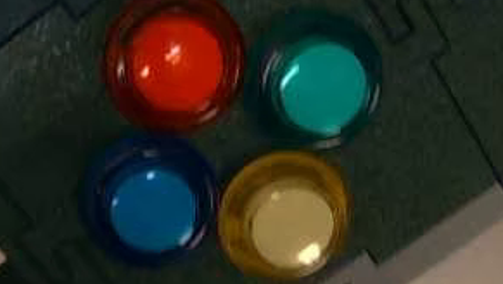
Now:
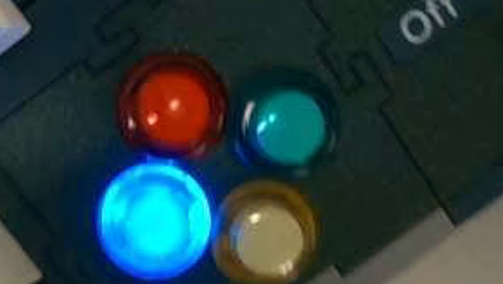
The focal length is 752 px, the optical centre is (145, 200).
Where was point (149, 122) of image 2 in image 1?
[145, 79]
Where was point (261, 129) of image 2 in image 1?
[286, 87]
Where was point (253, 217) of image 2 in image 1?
[272, 196]
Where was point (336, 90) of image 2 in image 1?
[380, 40]
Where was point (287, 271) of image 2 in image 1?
[311, 259]
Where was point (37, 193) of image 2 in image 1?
[4, 168]
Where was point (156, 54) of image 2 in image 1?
out of view
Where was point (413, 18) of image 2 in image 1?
out of view
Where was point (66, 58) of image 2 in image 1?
out of view
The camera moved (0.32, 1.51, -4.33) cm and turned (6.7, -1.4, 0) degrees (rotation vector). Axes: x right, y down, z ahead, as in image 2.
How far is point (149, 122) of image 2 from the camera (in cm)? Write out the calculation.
Match in image 1: (145, 79)
Lens distortion: small
With the camera's turn undone = (145, 79) rotated by (-6.7, 1.4, 0) degrees = (163, 168)
Disparity in y = 168 - 122 = 46 px
Pixels from centre = 168 - 200 = -32 px
Depth = (focal length * move down - pixels from centre * move ahead) / disparity = (752 * 1.51 - (-32) * (-4.33)) / 46 = (1135.52 - 138.56) / 46 = 996.96 / 46 = 21.7 cm
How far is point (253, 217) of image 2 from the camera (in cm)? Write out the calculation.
Match in image 1: (272, 196)
Lens distortion: small
With the camera's turn undone = (272, 196) rotated by (-6.7, 1.4, 0) degrees = (292, 284)
Disparity in y = 284 - 217 = 67 px
Pixels from centre = 284 - 200 = 84 px
Depth = (focal length * move down - pixels from centre * move ahead) / disparity = (752 * 1.51 - 84 * (-4.33)) / 67 = (1135.52 - (-363.72)) / 67 = 1499.24 / 67 = 22.4 cm
